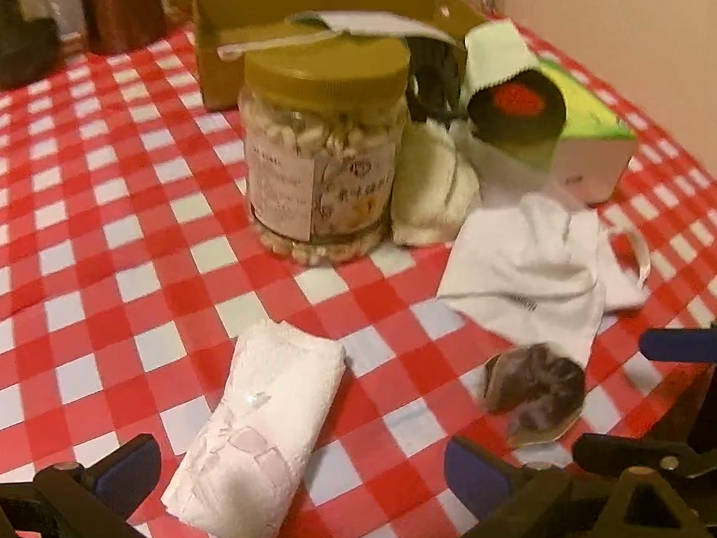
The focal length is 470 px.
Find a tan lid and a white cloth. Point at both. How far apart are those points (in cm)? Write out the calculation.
Tan lid: pixel (345, 71), depth ~ 21.0 cm
White cloth: pixel (234, 485), depth ~ 20.4 cm
Offset in the image plane ~ 20.8 cm
Depth offset = 21.0 - 20.4 = 0.6 cm
Straight-line distance = sqrt(offset in the image plane**2 + depth offset**2) = sqrt(20.8**2 + 0.6**2) = 20.8 cm
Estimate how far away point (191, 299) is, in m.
0.295
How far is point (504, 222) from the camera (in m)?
0.283
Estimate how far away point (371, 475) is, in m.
0.232
